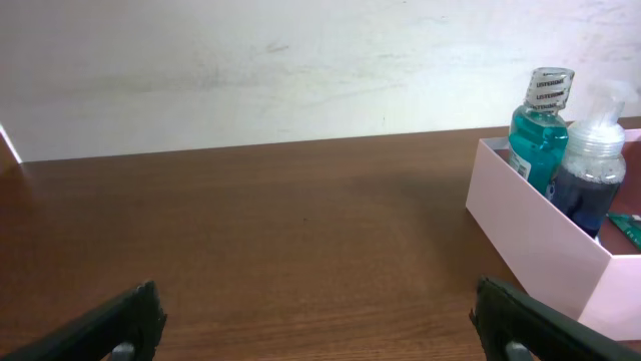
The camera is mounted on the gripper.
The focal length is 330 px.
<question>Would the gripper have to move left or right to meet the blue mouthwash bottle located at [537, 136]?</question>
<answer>Right</answer>
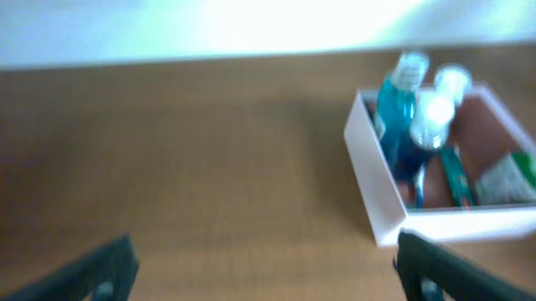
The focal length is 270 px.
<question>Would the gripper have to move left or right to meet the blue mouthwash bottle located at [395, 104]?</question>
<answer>Right</answer>
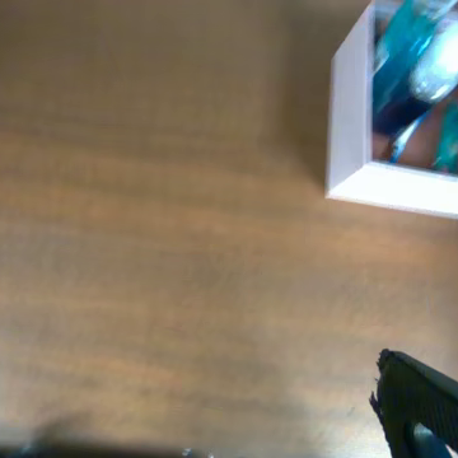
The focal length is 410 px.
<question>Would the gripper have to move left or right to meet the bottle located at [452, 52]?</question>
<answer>Right</answer>
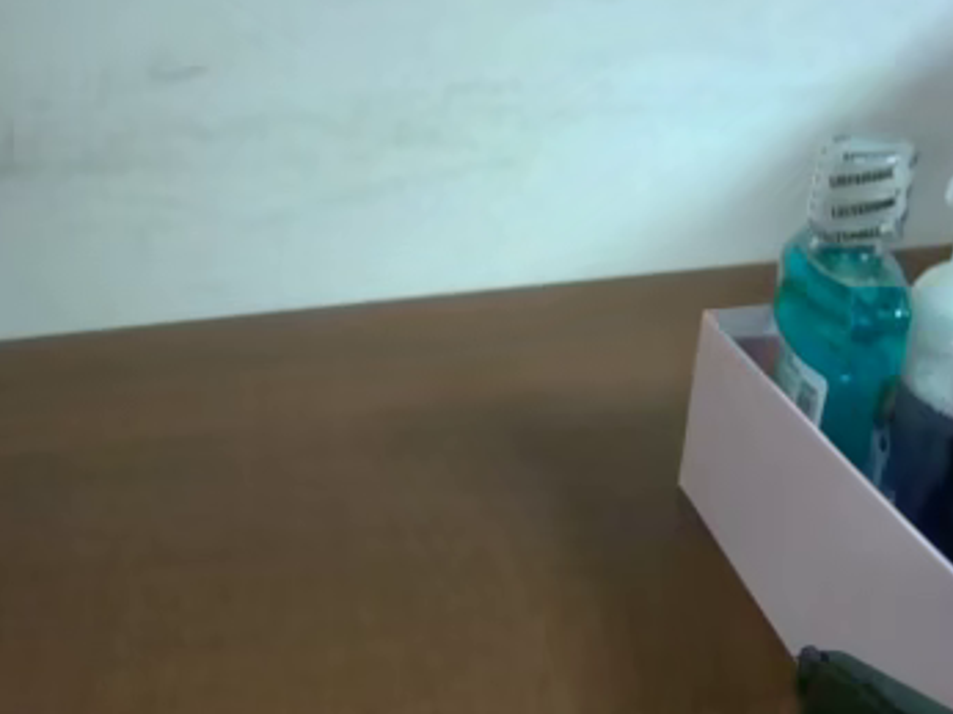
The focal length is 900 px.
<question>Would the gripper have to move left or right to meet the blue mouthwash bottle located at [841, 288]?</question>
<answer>Right</answer>
